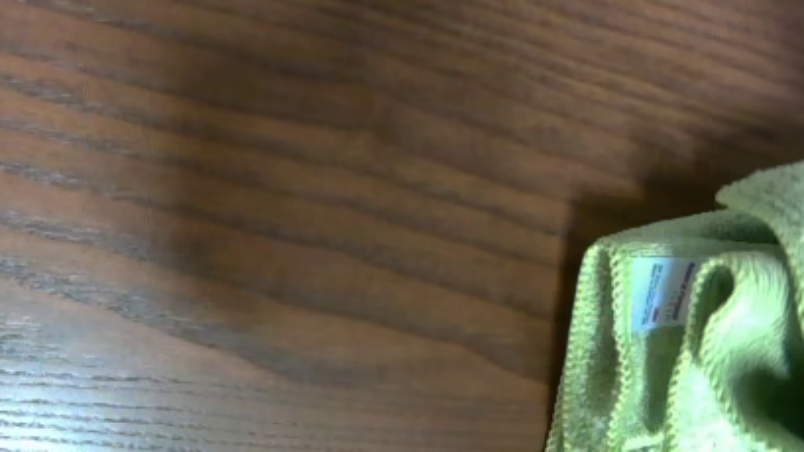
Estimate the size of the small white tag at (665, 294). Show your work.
Physical size: about 1.8 cm
Edges: (665, 258), (665, 325)
Size in the image = 325 - 258 = 67 px
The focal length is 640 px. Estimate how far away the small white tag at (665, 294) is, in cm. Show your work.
Distance = focal length * physical size / size in the image = 640 * 1.8 / 67 = 17.2 cm
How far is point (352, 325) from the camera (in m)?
0.178
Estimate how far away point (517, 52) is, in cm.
18.1
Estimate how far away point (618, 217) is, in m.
0.195
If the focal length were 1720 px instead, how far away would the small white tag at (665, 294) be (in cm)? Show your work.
Distance = focal length * physical size / size in the image = 1720 * 1.8 / 67 = 46.2 cm
